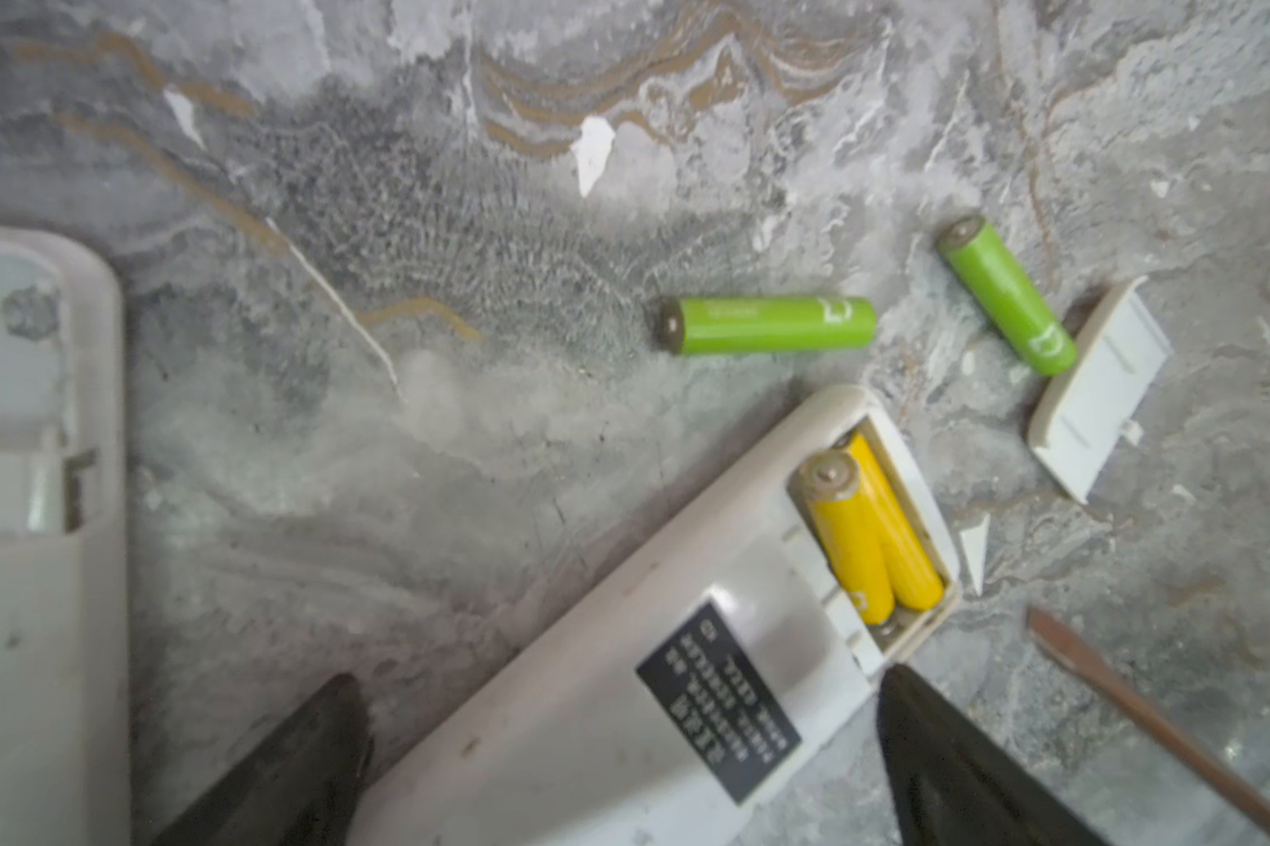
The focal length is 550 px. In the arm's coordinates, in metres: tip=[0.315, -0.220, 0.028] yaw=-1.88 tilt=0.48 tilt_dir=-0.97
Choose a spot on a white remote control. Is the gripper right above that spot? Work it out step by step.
White remote control: at (572, 729)
Spot straight below the gripper: (611, 701)
Error right in the image ≈ -0.007 m
Error up in the image ≈ -0.003 m
Image right, in the arm's axes = (cos(yaw), sin(yaw)) = (cos(-1.88), sin(-1.88)) = (-0.304, -0.953)
Image up, in the arm's axes = (-sin(yaw), cos(yaw)) = (0.953, -0.304)
Move = error right × image right + error up × image up = -0.007 × (-0.304, -0.953) + (-0.003) × (0.953, -0.304) = (-0.001, 0.008) m
New position = tip + move = (0.315, -0.220) + (-0.001, 0.008) = (0.314, -0.212) m
Length of the move = √((-0.001)² + 0.008²) = 0.008 m
Lined up (within 0.02 m)? 0.008 < 0.02, so yes
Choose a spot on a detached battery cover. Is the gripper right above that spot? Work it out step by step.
Detached battery cover: at (1099, 390)
Spot straight below the gripper: (611, 701)
Error right in the image ≈ 0.141 m
Error up in the image ≈ 0.045 m
Image right, in the arm's axes = (cos(yaw), sin(yaw)) = (cos(-1.88), sin(-1.88)) = (-0.304, -0.953)
Image up, in the arm's axes = (-sin(yaw), cos(yaw)) = (0.953, -0.304)
Move = error right × image right + error up × image up = 0.141 × (-0.304, -0.953) + 0.045 × (0.953, -0.304) = (0.000, -0.148) m
New position = tip + move = (0.315, -0.220) + (0.000, -0.148) = (0.315, -0.368) m
Length of the move = √(0.000² + (-0.148)²) = 0.148 m
Lined up (within 0.02 m)? 0.148 ≥ 0.02, so no
